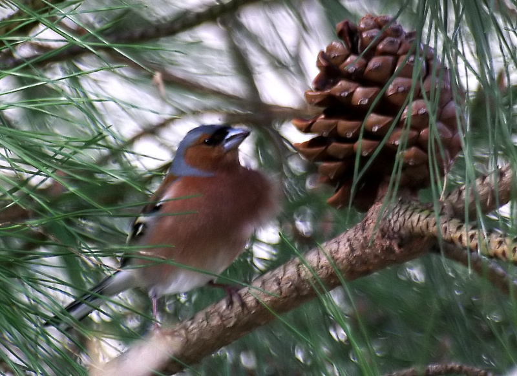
Ranking the bird near [190, 221] and point [414, 240] by depth, the farther comes out as the bird near [190, 221].
The z-distance from the camera to point [248, 249] is twenty-one inches.
Comparing point [358, 243] and point [251, 76], the more distant object is point [251, 76].
The actual distance between point [414, 240] and point [248, 249] is close to six inches.
Between point [251, 76] and the bird near [190, 221], the distance is four inches.
